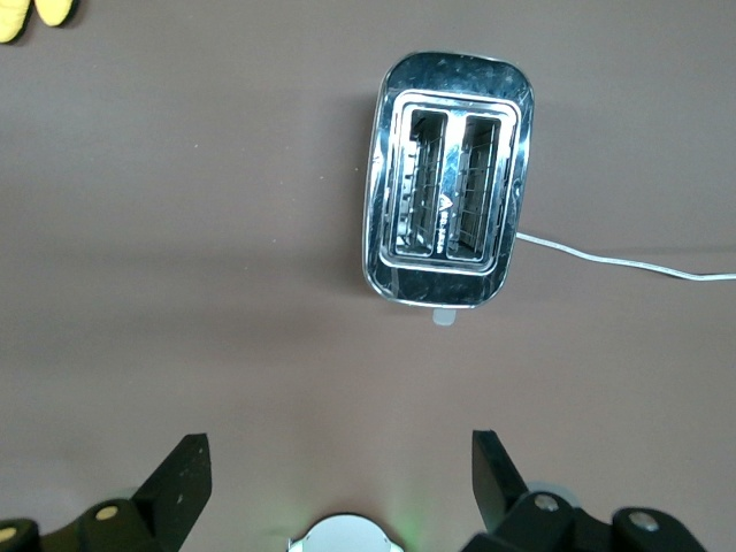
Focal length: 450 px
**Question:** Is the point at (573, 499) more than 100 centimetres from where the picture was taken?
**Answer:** no

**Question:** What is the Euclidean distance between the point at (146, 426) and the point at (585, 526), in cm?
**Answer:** 71.5 centimetres

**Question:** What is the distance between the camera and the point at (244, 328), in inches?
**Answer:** 25.5 inches

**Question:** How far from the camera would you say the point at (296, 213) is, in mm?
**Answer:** 614 millimetres

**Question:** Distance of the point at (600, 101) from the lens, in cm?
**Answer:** 59.2 centimetres

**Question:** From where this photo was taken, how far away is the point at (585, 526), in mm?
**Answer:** 102 millimetres

